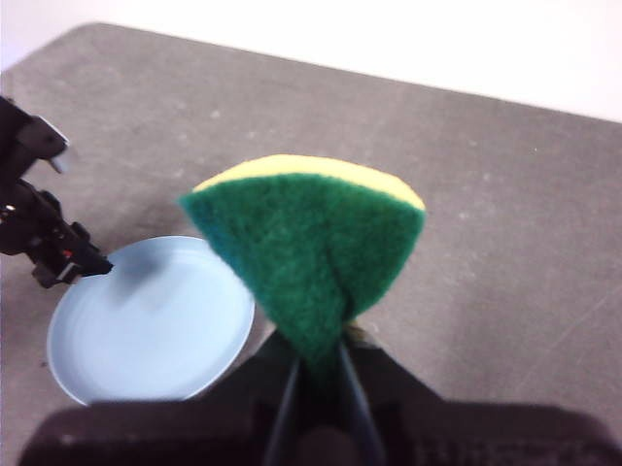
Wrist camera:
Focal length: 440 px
The range from the camera to pixel x=271, y=73 is 0.783 m.
The cloth located at x=309, y=247 appears at a camera distance of 0.097 m.
The distance from the camera to pixel x=192, y=129 is 0.680 m.
Between pixel x=24, y=394 and the cloth located at x=309, y=247, the distance is 0.453 m.
